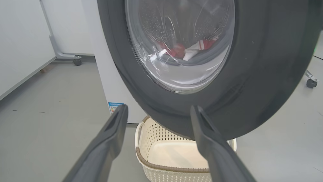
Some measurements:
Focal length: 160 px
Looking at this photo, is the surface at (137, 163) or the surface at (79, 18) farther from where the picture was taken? The surface at (79, 18).
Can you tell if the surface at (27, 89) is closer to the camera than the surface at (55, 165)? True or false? False.
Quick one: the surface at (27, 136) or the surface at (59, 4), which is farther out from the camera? The surface at (59, 4).
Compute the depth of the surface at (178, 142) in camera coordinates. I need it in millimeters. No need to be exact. 621 mm.
